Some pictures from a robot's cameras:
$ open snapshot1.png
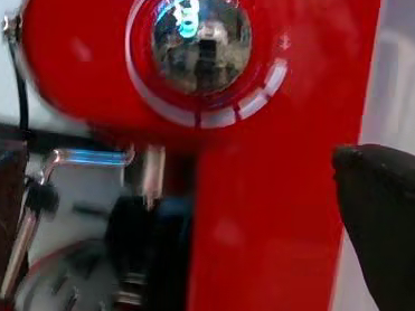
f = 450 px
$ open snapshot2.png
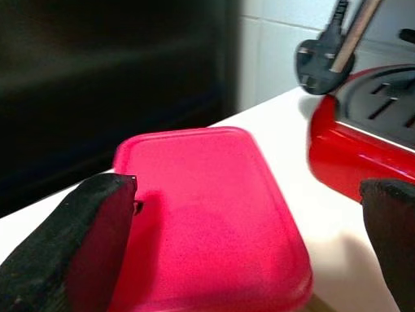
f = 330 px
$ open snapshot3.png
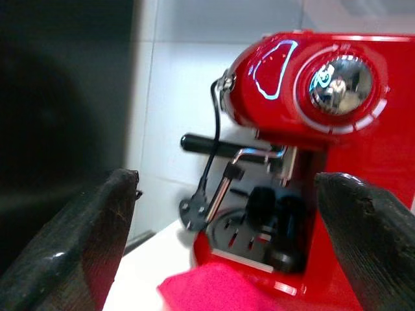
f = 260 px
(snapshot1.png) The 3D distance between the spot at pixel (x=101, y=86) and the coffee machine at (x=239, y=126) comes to 6.9 cm.
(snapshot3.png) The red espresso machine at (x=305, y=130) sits 24.3 cm from the camera.
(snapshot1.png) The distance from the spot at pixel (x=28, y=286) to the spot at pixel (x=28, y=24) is 20.3 cm.
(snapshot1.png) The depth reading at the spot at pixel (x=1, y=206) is 7.9 cm.
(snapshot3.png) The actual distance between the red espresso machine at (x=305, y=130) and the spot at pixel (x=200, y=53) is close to 34.9 cm.
